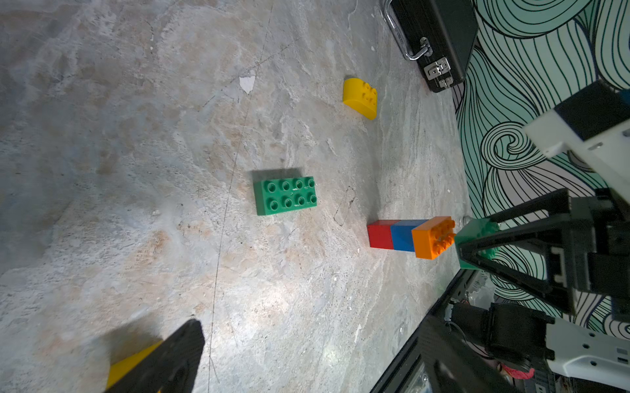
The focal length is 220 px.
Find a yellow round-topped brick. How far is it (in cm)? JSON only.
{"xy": [360, 98], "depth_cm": 30.7}
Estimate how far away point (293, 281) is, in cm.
24.6
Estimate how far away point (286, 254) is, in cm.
24.3
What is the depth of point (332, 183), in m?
0.291
